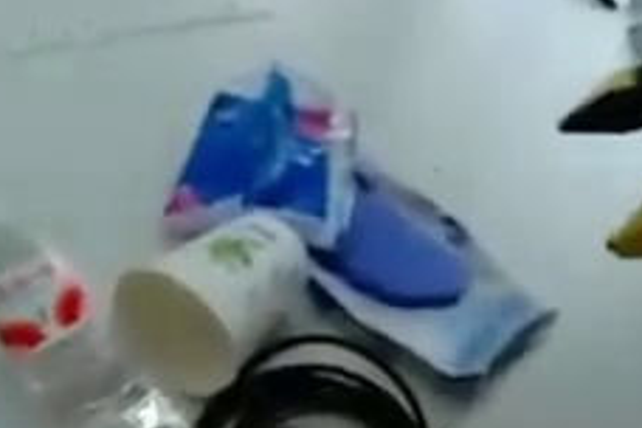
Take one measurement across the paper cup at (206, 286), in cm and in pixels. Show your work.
Actual span ≈ 5.8 cm
Opposite edges: (185, 244), (245, 359)
Span in the image = √((245 − 185)² + (359 − 244)²) = 130 px
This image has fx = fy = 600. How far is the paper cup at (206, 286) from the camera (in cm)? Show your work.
Depth = focal length × actual span / span in the image = 600 × 5.8 / 130 = 26.8 cm
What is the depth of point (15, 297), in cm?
25.0
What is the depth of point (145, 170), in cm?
40.5
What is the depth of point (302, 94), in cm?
41.8
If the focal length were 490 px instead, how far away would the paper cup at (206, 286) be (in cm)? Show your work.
Depth = focal length × actual span / span in the image = 490 × 5.8 / 130 = 21.9 cm
